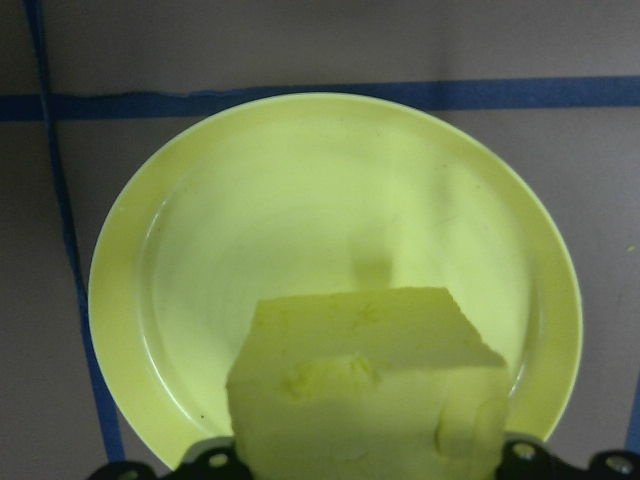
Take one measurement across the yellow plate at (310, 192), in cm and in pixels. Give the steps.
True size ≈ 19.8 cm
Edge pixels: (90, 290), (568, 255)
Size in the image = √((568 - 90)² + (290 - 255)²) = 479 px
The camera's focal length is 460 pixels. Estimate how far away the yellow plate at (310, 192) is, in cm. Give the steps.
Depth = focal length · true size / size in the image = 460 · 19.8 / 479 = 19.0 cm
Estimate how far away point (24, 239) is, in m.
0.215
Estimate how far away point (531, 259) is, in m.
0.187
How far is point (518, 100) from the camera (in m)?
0.177
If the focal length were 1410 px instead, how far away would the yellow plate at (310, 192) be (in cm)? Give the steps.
Depth = focal length · true size / size in the image = 1410 · 19.8 / 479 = 58.3 cm
